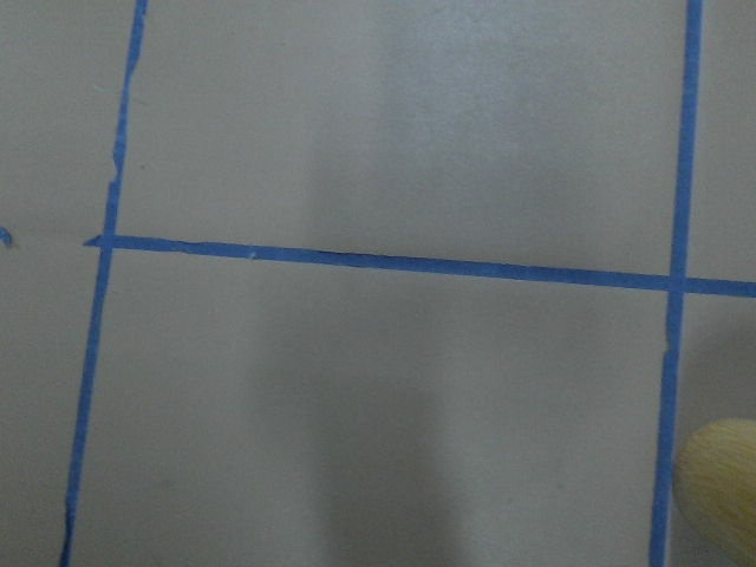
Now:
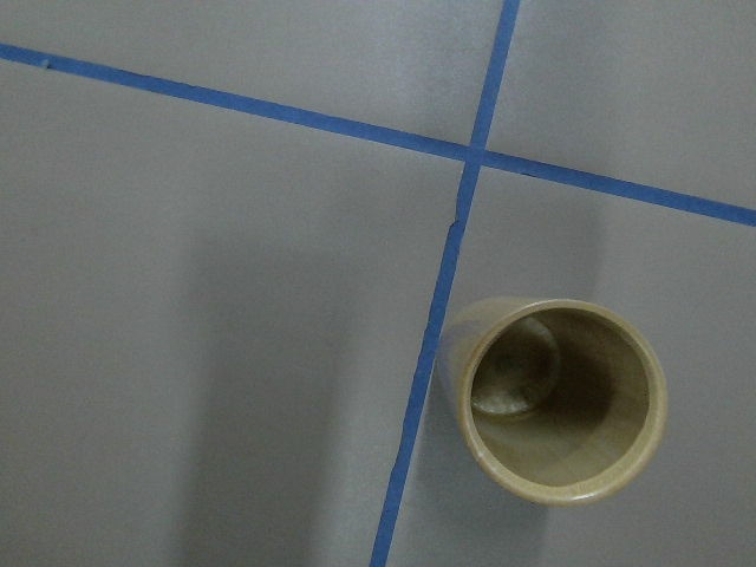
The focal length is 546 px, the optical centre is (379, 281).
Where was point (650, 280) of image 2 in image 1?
out of view
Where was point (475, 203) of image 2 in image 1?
[684, 330]
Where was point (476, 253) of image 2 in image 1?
[695, 379]
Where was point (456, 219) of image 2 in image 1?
[668, 348]
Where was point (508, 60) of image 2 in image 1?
[691, 190]
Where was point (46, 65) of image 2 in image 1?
[254, 256]
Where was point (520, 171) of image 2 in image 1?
[723, 294]
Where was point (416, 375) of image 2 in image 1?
[655, 507]
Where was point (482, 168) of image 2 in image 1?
[685, 295]
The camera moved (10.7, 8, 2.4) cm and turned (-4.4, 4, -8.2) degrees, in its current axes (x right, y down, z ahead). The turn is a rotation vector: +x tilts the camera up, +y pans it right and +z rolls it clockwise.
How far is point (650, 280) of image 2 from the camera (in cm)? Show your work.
Match in image 1: out of view, so can't triangulate
Estimated depth ≈ 33.9 cm
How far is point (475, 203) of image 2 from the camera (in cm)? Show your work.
Match in image 1: (684, 330)
Lens distortion: small
Without the rotation = (684, 330) rotated by (4.4, -4, 8.2) degrees = (627, 326)
Shift in x = 627 − 475 = 152 px
Pixels from centre = 627 − 379 = 248 px
Depth = (focal length × move right − pixels from centre × move ahead) / shift = (546 × 10.7 − 248 × 2.4) / 152 = (5842.2 − 595.2) / 152 = 5247 / 152 = 34.5 cm
